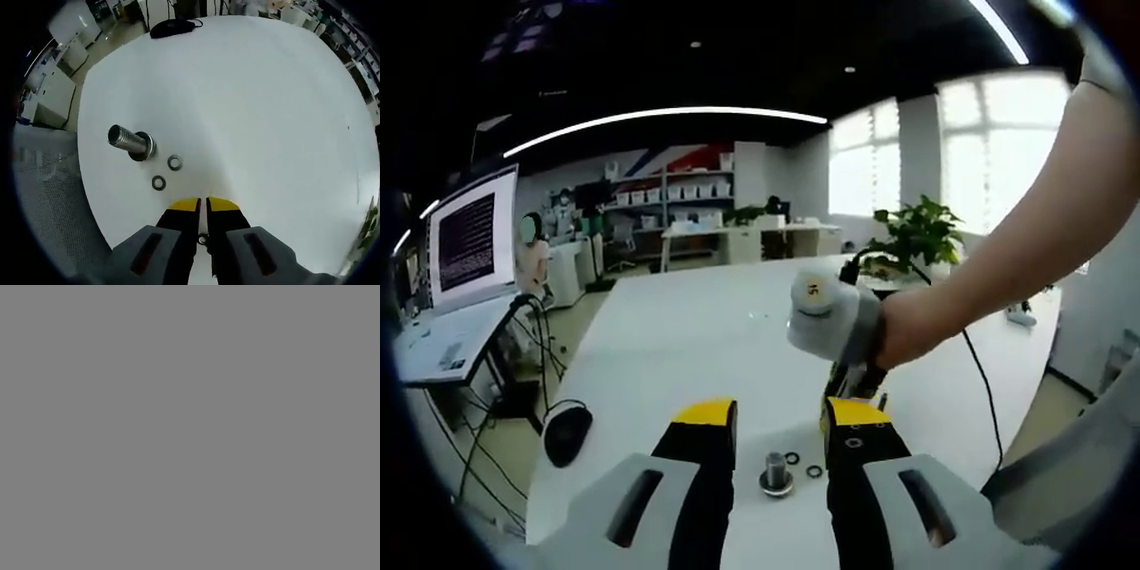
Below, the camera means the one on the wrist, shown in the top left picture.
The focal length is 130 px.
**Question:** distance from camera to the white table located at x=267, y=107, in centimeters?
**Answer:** 16.1

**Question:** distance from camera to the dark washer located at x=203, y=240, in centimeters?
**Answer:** 12.3

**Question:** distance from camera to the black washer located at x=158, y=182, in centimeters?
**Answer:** 14.3

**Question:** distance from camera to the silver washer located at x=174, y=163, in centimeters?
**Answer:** 14.8

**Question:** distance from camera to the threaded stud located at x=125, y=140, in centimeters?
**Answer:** 9.6

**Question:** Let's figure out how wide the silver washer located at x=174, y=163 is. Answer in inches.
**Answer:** 0.7

